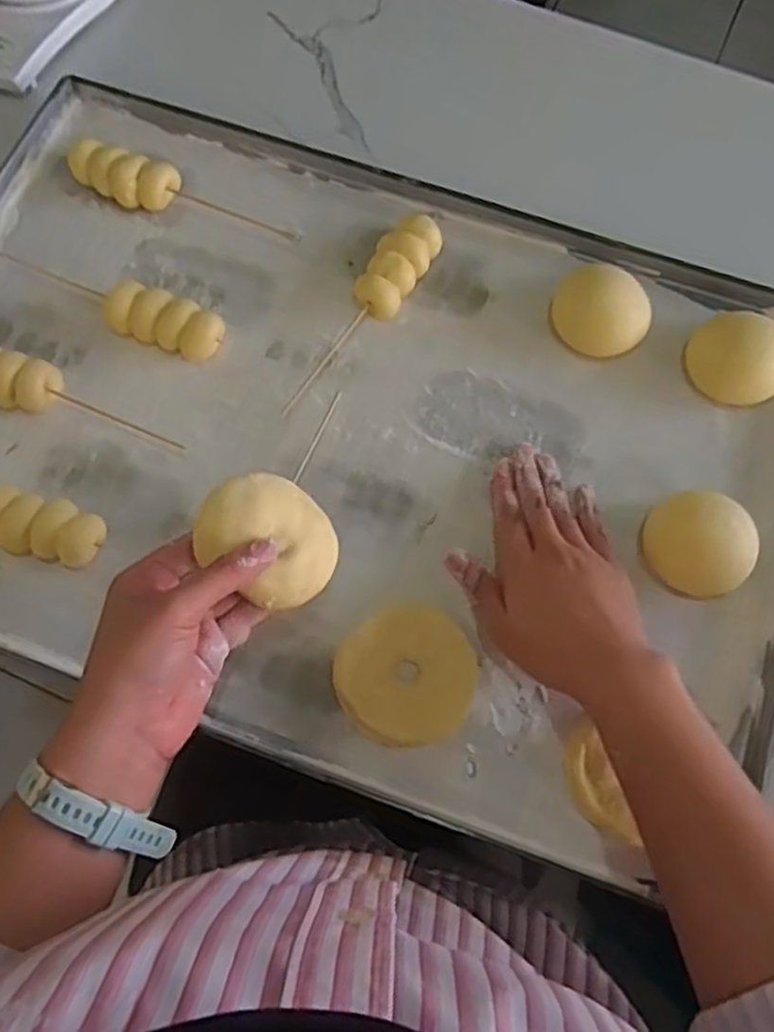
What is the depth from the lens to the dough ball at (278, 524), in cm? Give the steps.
Edges: (206, 496), (328, 582)
Physical size parallel to the image plane: about 7.9 cm
Size in pixels = sqrt((328 - 206)^2 + (582 - 496)^2) = 149 px
Focal length: about 740 px
Distance = focal length * physical size / size in pixels = 740 * 7.9 / 149 = 39.2 cm
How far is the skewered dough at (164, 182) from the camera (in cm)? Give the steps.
Edges: (67, 159), (300, 237)
Physical size parallel to the image plane: about 18.0 cm
Size in pixels = sqrt((300 - 67)^2 + (237 - 159)^2) = 246 px
Distance = focal length * physical size / size in pixels = 740 * 18.0 / 246 = 54.1 cm
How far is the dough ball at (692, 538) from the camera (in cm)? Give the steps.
Edges: (639, 544), (760, 544)
Physical size parallel to the image plane: about 7.6 cm
Size in pixels = 760 - 639 = 121 px
Distance = focal length * physical size / size in pixels = 740 * 7.6 / 121 = 46.5 cm
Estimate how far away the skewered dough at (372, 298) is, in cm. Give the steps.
Edges: (421, 213), (284, 417)
Physical size parallel to the image plane: about 17.1 cm
Size in pixels = sqrt((421 - 284)^2 + (417 - 213)^2) = 246 px
Distance = focal length * physical size / size in pixels = 740 * 17.1 / 246 = 51.4 cm
